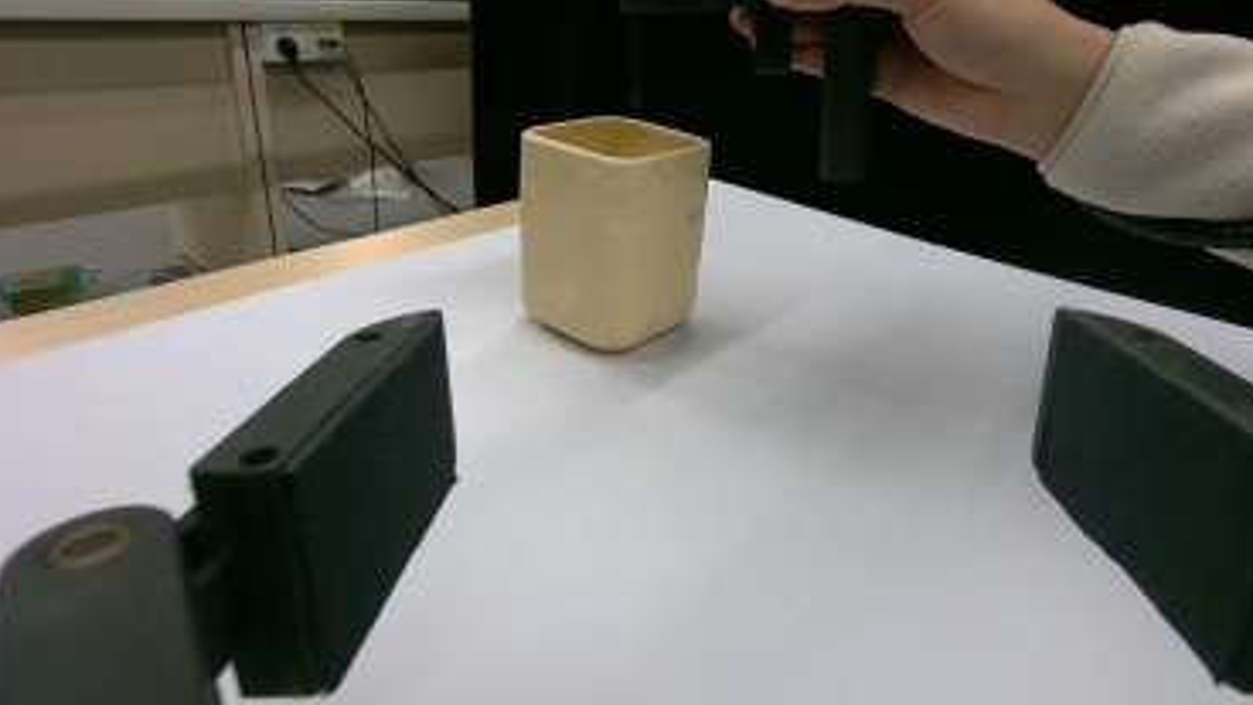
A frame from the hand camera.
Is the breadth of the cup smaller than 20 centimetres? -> Yes.
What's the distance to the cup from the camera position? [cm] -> Close to 35.5 centimetres.
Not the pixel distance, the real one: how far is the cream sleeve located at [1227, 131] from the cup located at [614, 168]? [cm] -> The distance is about 25.5 centimetres.
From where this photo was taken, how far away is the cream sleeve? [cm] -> 28.5 centimetres, roughly.
